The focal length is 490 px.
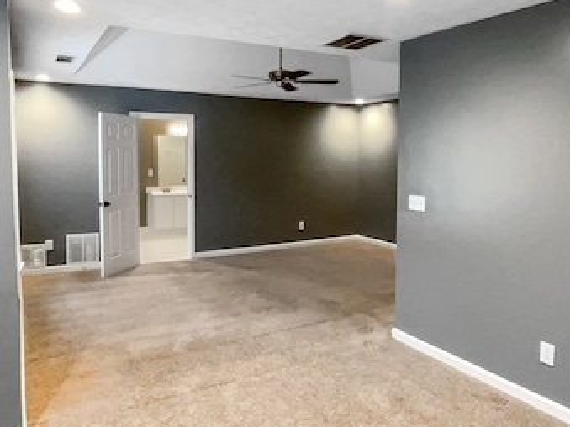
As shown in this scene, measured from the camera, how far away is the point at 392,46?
4.02 m

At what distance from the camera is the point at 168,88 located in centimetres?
675

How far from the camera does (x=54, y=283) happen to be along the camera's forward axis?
5.80 metres

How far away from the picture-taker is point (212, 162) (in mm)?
7308

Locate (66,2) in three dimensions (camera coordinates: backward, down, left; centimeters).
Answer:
(-295, -122, 127)

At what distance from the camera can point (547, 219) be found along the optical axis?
2.87 meters

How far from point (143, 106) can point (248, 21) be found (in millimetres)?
3917

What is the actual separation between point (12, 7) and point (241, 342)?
2764 mm

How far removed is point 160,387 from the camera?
317 centimetres

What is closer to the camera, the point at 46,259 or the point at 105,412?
the point at 105,412

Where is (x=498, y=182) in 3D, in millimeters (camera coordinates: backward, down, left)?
(-3143, -195, -1381)

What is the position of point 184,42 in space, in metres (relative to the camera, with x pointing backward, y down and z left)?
(-5.68, -1.92, 1.13)

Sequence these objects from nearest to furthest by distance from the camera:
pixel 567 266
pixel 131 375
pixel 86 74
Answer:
pixel 567 266 → pixel 131 375 → pixel 86 74

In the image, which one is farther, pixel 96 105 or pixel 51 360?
pixel 96 105

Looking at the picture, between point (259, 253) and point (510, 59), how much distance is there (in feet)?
17.2

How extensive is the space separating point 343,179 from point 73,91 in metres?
4.45

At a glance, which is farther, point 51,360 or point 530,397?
point 51,360

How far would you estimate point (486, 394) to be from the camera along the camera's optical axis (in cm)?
308

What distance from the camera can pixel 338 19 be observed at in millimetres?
3194

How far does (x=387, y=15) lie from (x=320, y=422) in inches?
98.1

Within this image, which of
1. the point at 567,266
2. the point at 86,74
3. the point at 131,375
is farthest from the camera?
the point at 86,74

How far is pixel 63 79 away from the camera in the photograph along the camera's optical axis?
20.2ft

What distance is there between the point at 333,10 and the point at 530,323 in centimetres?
226
